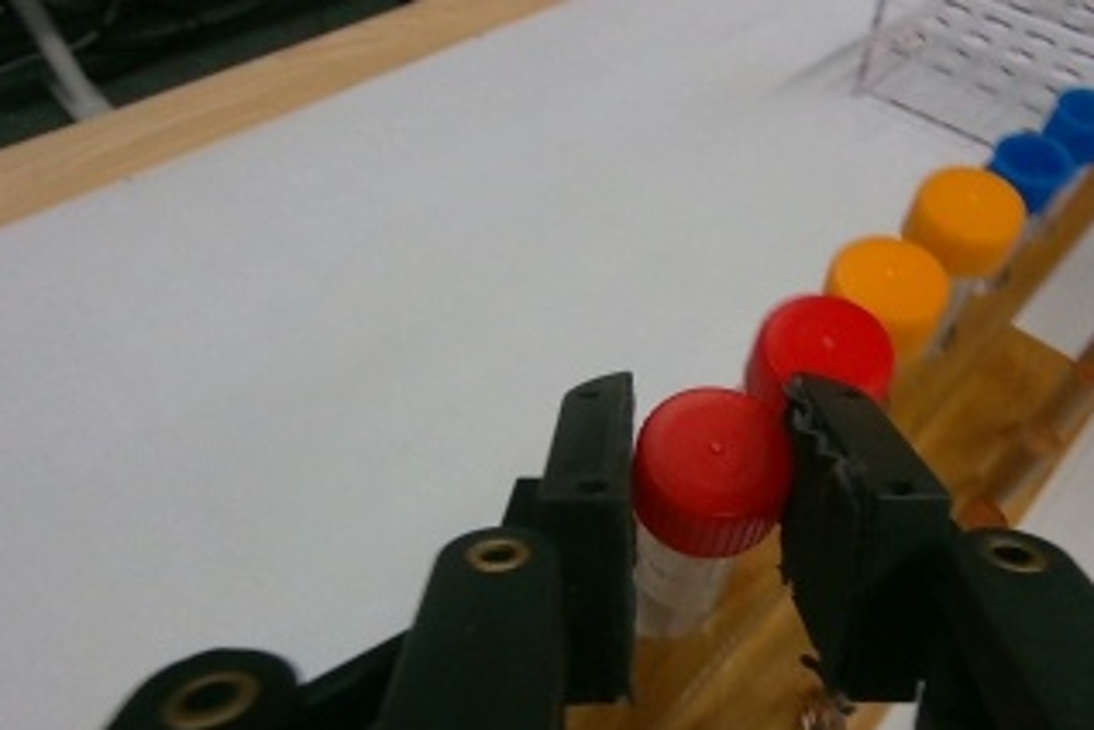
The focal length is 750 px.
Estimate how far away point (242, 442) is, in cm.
25.2
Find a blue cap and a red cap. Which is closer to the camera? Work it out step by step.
Blue cap: pixel (1088, 118), depth ≈ 17.2 cm
Red cap: pixel (713, 452), depth ≈ 8.8 cm
Comparison: 8.8 < 17.2
Answer: red cap
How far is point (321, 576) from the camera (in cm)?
22.4
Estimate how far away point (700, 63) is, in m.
0.417
